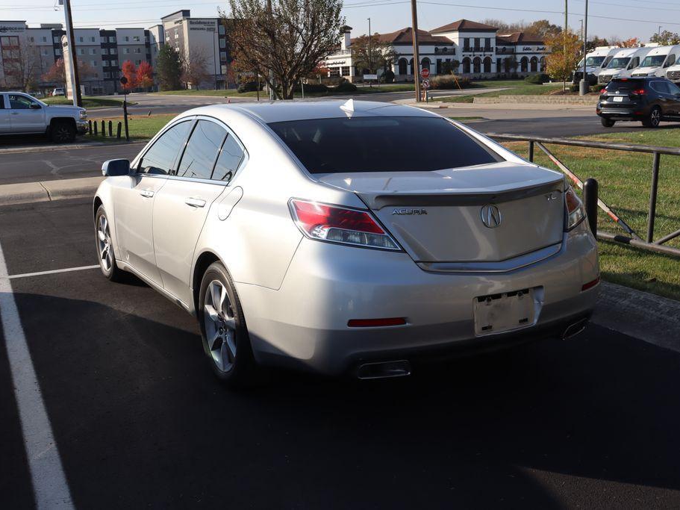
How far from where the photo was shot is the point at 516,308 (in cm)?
377

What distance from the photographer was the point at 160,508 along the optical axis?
3.17m

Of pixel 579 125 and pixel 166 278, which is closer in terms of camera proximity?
pixel 166 278

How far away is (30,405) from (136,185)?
2.03 meters

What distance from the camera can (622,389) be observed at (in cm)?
430

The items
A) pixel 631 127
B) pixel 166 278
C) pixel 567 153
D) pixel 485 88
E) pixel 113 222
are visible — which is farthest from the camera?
pixel 485 88

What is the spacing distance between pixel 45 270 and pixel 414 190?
5.01m

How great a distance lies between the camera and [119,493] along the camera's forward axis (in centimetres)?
329

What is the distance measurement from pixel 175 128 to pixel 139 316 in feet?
4.82

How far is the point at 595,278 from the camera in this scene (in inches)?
165

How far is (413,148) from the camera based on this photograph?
4.49 meters

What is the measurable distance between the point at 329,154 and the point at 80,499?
2.19 metres

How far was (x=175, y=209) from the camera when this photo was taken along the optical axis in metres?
4.88

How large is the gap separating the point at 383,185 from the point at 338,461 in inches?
52.6

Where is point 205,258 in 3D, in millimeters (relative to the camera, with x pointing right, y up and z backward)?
(-788, -22, -4473)

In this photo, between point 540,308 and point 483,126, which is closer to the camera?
point 540,308

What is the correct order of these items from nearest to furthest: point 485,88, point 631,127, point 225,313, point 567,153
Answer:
point 225,313
point 567,153
point 631,127
point 485,88

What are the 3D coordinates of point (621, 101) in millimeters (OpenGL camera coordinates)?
(8978, 4907, -24460)

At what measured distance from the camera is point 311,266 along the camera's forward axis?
357cm

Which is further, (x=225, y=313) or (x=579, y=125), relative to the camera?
(x=579, y=125)

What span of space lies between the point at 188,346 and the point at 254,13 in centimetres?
2496

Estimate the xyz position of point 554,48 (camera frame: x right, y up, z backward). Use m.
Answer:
(14.97, 14.35, -53.36)

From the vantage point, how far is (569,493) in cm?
322
